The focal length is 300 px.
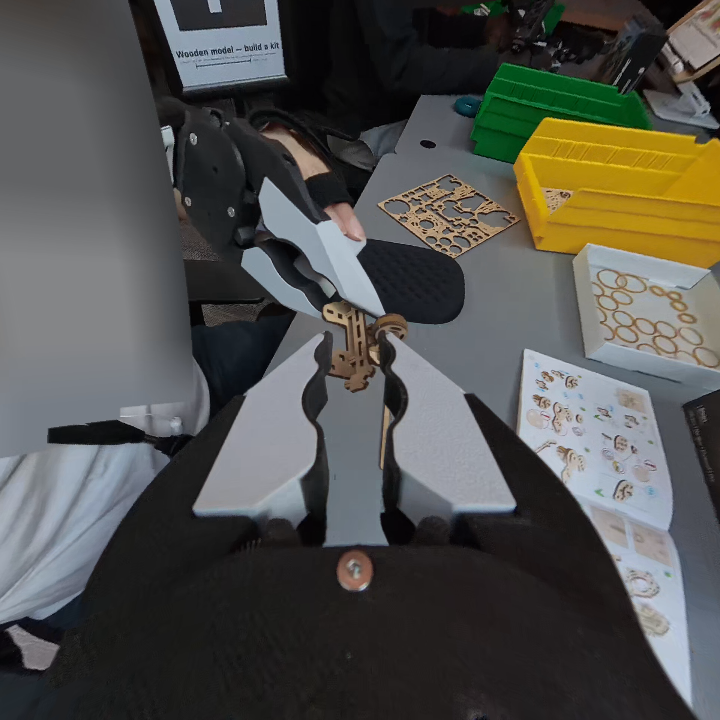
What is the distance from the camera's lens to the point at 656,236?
1.387 feet

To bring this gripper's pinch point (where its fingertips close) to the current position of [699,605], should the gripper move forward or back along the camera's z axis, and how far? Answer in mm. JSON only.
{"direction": "forward", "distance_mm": 90}

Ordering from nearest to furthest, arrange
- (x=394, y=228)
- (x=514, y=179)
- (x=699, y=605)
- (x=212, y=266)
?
(x=699, y=605)
(x=394, y=228)
(x=212, y=266)
(x=514, y=179)

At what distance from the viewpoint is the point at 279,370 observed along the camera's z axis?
0.344 ft

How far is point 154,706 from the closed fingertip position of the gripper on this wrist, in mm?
131

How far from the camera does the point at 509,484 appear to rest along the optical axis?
68 mm

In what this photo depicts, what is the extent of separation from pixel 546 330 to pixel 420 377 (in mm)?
361

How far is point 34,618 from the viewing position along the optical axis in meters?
0.32

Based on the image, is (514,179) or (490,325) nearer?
(490,325)

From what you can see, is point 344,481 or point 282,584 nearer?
point 282,584

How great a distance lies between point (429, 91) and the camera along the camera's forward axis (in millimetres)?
790

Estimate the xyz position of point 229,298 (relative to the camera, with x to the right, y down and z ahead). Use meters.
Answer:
(-0.221, -0.104, 0.512)

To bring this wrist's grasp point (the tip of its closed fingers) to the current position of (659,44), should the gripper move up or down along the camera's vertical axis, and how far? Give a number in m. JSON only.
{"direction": "up", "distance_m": 0.768}

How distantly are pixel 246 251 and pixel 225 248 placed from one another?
0.066 ft

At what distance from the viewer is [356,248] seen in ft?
0.65

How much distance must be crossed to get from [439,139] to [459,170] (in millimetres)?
130

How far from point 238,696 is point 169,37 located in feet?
2.60

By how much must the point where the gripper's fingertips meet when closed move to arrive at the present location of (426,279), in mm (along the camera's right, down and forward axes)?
(89, -91, 241)

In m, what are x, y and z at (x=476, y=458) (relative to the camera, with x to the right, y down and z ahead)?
(0.029, 0.024, 0.074)

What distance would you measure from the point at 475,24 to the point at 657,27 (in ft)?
1.49

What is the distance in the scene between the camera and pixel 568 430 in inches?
12.02

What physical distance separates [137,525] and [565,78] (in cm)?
98.1

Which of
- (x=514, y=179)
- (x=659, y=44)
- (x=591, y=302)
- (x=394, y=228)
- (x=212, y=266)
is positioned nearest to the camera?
(x=591, y=302)

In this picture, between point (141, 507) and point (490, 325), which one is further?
point (490, 325)

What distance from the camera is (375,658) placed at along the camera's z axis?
41mm

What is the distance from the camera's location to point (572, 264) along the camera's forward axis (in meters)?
0.46

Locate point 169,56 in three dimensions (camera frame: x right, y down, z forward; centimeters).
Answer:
(-32.4, -51.7, 51.4)
